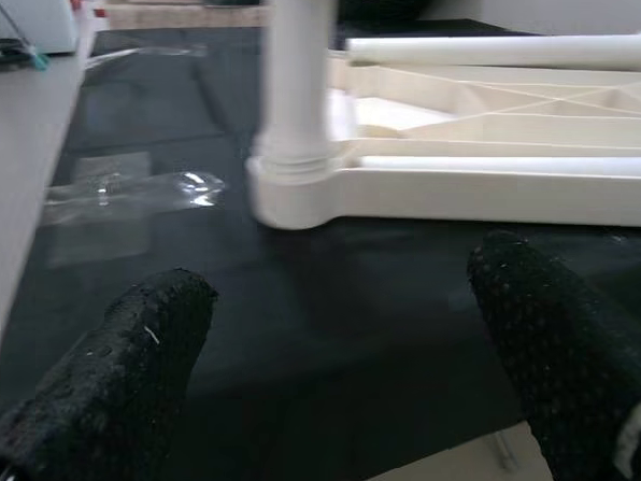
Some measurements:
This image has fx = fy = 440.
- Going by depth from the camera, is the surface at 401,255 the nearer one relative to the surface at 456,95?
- Yes.
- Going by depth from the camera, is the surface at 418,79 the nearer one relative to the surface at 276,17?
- No.
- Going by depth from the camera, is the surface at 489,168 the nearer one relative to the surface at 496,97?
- Yes.
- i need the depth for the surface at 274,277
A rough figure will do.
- About 24 centimetres.
